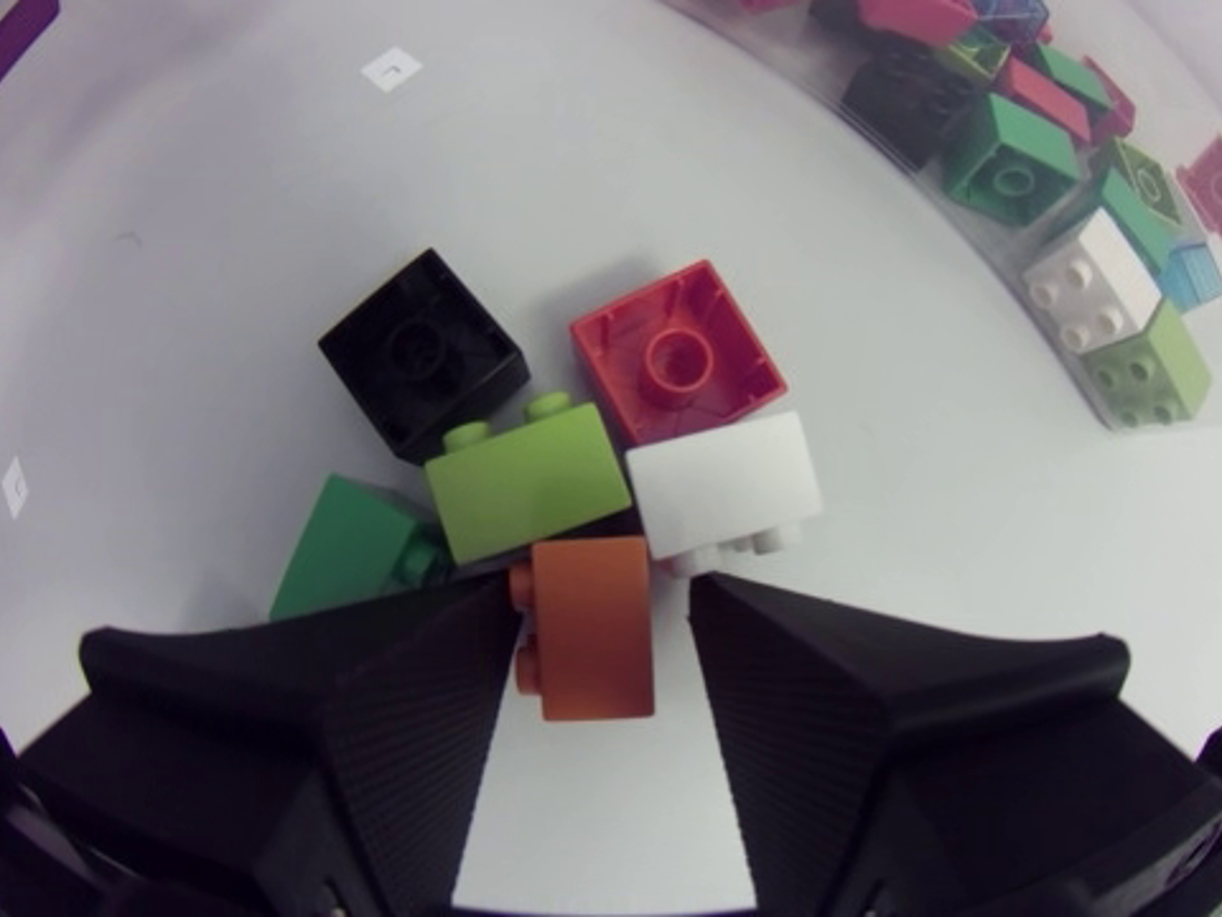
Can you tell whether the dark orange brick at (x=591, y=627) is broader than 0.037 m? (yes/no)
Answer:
No
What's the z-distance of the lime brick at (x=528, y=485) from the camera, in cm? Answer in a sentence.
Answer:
The lime brick at (x=528, y=485) lies at roughly 9.6 cm from the camera.
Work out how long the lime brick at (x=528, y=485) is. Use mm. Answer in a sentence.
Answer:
At its longest, the lime brick at (x=528, y=485) measures roughly 31 mm.
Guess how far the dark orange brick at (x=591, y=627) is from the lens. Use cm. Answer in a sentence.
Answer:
The distance from the camera to the dark orange brick at (x=591, y=627) is 11.7 cm.
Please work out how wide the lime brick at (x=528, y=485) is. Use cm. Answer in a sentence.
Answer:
The lime brick at (x=528, y=485) measures 2.0 cm across.
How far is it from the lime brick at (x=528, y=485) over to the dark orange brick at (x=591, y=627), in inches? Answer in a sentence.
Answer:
The actual distance between the lime brick at (x=528, y=485) and the dark orange brick at (x=591, y=627) is close to 1.6 in.
